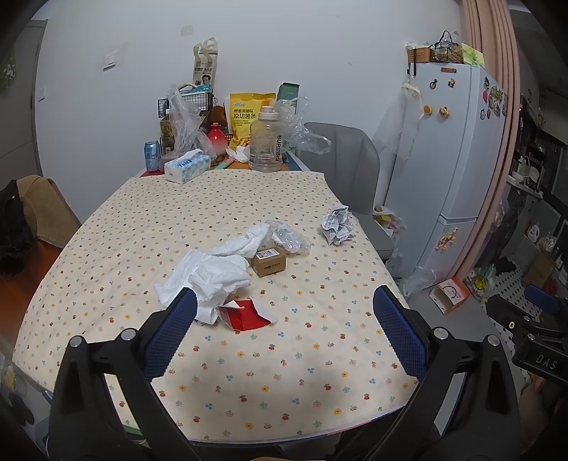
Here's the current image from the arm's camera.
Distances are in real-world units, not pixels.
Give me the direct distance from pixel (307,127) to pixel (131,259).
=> 102.7 cm
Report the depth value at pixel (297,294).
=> 30.2 cm
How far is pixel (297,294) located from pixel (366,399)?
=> 17.5 cm
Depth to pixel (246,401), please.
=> 16.7 cm
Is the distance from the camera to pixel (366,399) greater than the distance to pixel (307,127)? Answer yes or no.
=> no
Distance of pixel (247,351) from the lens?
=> 22.0 cm
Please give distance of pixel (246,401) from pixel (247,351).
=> 6.4 cm
